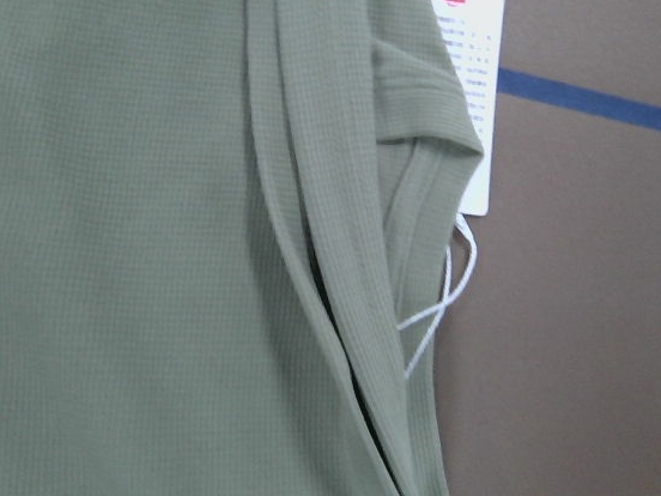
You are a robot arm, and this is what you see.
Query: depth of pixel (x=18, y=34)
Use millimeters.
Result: It's about 192mm away.
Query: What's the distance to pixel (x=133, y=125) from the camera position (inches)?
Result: Roughly 7.7in.
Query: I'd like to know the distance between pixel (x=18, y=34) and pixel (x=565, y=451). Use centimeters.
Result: I'd say 24.9cm.
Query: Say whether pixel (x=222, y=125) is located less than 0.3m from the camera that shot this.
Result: yes
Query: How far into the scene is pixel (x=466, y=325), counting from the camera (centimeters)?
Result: The camera is 20.8cm from pixel (x=466, y=325).
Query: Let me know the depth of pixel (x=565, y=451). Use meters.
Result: It's 0.210m away.
